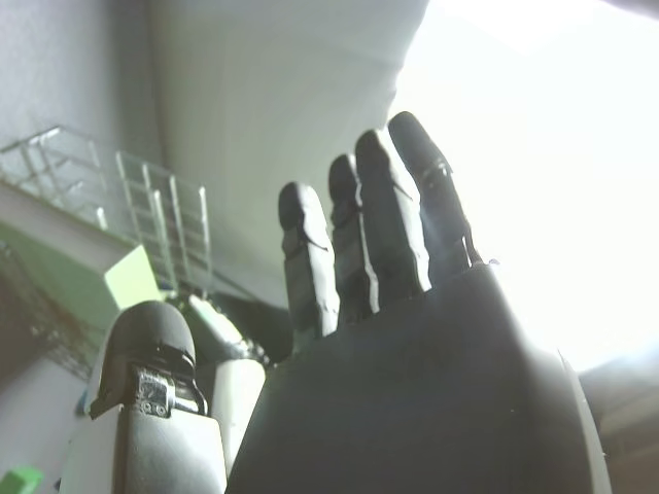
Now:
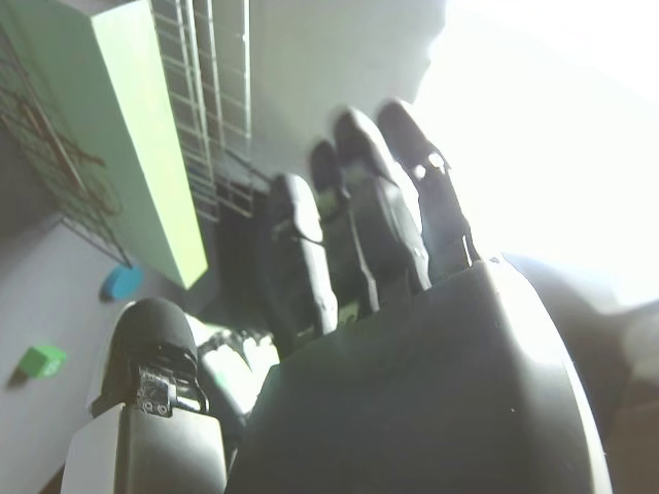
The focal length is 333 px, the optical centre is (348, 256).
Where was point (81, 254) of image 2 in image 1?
[63, 379]
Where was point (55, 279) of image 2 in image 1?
[37, 405]
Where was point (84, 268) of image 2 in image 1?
[65, 390]
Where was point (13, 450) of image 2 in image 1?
out of view
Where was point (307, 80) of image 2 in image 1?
[267, 215]
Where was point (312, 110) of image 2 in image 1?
[273, 235]
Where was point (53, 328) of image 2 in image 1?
[32, 450]
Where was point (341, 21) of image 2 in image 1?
[290, 175]
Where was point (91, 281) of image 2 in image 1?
[70, 400]
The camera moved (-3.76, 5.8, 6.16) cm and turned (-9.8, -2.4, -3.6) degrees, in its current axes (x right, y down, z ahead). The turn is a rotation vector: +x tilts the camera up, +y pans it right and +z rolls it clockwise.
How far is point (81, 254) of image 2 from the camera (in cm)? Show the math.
In image 1: (63, 379)
Lens distortion: small
Without the rotation = (63, 379) rotated by (9.8, 2.4, 3.6) degrees = (92, 299)
Shift in y = 299 - 254 = 45 px
Pixels from centre = 299 - 256 = 43 px
Depth = (focal length * move down - pixels from centre * move ahead) / shift = (333 * 5.8 - 43 * 6.16) / 45 = (1931.4 - 264.88) / 45 = 1666.52 / 45 = 37.0 cm
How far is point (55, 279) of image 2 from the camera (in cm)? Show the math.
In image 1: (37, 405)
Lens distortion: too large to triangulate
Depth ≈ 34.8 cm
